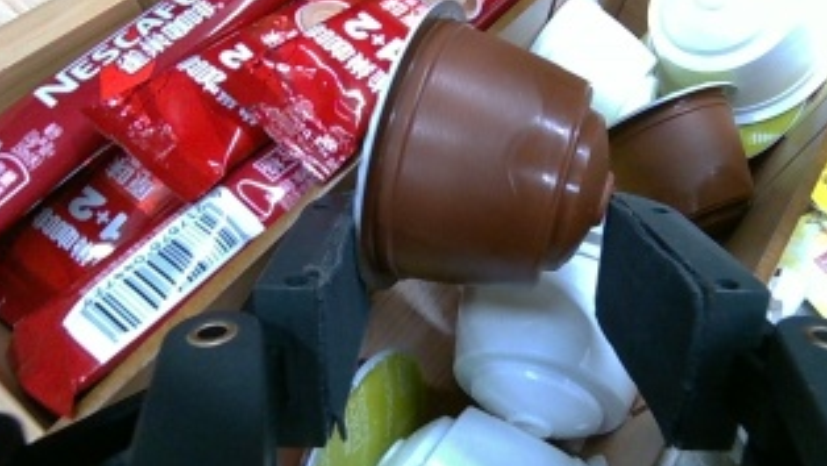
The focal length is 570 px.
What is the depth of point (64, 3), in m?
0.12
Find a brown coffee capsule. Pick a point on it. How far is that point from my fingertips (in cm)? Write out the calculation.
Where the fingertips would meet: at (481, 251), depth ~ 11.2 cm
Brown coffee capsule: at (485, 172), depth ~ 8.4 cm
Forward = object depth - fingertip depth = 8.4 - 11.2 = -2.8 cm
Right of the fingertips ~ -0.2 cm
Down from the fingertips ~ -1.3 cm
Total distance = sqrt(forward**2 + right**2 + down**2) = sqrt((-2.8)**2 + (-0.2)**2 + (-1.3)**2) = 3.1 cm
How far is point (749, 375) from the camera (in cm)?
6.6
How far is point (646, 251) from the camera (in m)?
0.08
